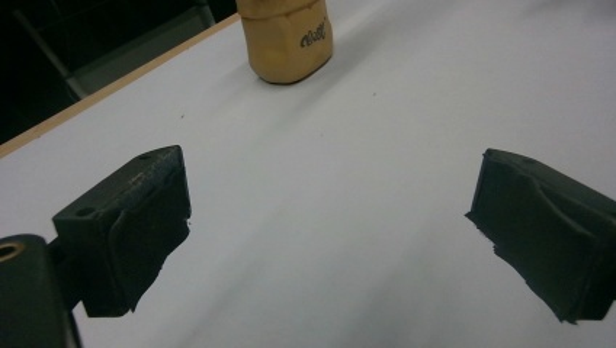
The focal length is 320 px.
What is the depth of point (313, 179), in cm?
19.9
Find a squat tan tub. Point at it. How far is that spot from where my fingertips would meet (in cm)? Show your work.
Where the fingertips would meet: pixel (336, 191), depth ≈ 11.2 cm
Squat tan tub: pixel (286, 38), depth ≈ 26.2 cm
Ahead = object depth − fingertip depth = 26.2 − 11.2 = 15.0 cm
Right of the fingertips ≈ -2.7 cm
Down from the fingertips ≈ -12.0 cm
Distance = √(ahead² + right² + down²) = √(15.0² + (-2.7)² + (-12.0)²) = 19.4 cm
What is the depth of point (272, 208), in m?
0.189
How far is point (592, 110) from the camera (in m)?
0.189
